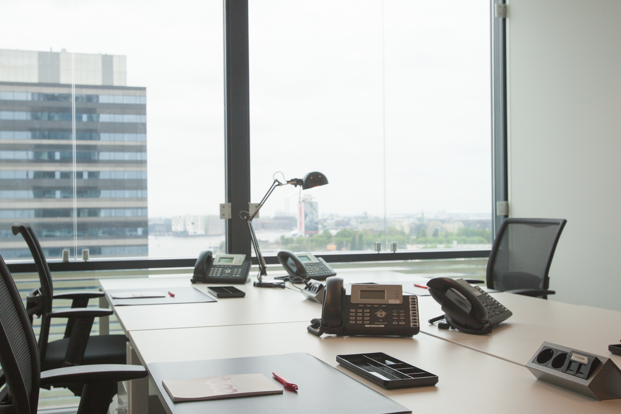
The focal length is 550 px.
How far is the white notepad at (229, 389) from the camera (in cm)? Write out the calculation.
Edges: (166, 391), (275, 382)
True size across the view ≈ 22.5 cm
Size in the image = √((275 − 166)² + (391 − 382)²) = 109 px
Distance from the camera = focal length × true size / size in the image = 550 × 22.5 / 109 = 113.5 cm
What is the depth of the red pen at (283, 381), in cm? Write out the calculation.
Edges: (272, 374), (298, 389)
True size across the view ≈ 6.3 cm
Size in the image = √((298 − 272)² + (389 − 374)²) = 30 px
Distance from the camera = focal length × true size / size in the image = 550 × 6.3 / 30 = 115.5 cm
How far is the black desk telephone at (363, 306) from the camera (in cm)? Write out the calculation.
Edges: (307, 327), (419, 328)
True size across the view ≈ 34.2 cm
Size in the image = √((419 − 307)² + (328 − 327)²) = 112 px
Distance from the camera = focal length × true size / size in the image = 550 × 34.2 / 112 = 167.9 cm
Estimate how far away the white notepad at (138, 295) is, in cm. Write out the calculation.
Edges: (111, 295), (164, 294)
True size across the view ≈ 24.6 cm
Size in the image = √((164 − 111)² + (295 − 294)²) = 53 px
Distance from the camera = focal length × true size / size in the image = 550 × 24.6 / 53 = 255.3 cm
